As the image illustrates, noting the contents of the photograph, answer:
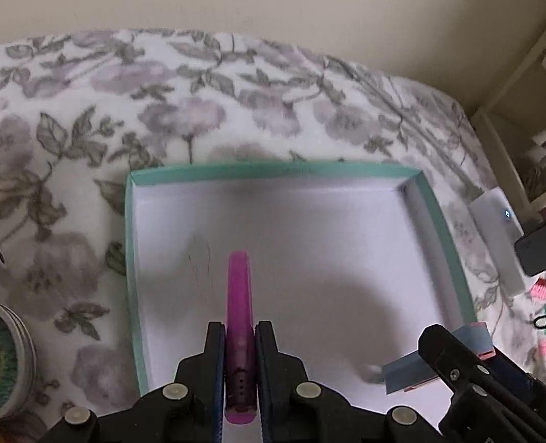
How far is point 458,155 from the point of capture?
34.0cm

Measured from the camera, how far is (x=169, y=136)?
0.736 feet

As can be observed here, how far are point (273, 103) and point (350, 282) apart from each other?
0.170 metres

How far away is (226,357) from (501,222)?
1.009 ft

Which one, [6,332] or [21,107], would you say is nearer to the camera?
[6,332]

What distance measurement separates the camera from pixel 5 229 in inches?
6.13

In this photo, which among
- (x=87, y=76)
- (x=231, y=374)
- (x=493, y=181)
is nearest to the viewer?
(x=231, y=374)

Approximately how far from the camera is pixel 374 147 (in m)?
0.284

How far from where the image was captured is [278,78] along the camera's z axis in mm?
295

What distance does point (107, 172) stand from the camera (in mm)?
196

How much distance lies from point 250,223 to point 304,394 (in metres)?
0.141

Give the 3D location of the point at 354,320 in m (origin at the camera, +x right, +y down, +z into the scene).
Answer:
(0.055, 0.064, 0.195)

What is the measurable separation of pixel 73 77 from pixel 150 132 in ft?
0.385

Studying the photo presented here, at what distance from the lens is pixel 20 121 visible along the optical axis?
19.4 centimetres

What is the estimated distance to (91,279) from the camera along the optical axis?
0.530 ft

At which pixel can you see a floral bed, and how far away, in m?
[185, 115], 0.238 m

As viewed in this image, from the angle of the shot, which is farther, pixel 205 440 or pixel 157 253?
pixel 157 253

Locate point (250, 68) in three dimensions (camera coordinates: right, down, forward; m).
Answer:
(-0.019, -0.157, 0.292)
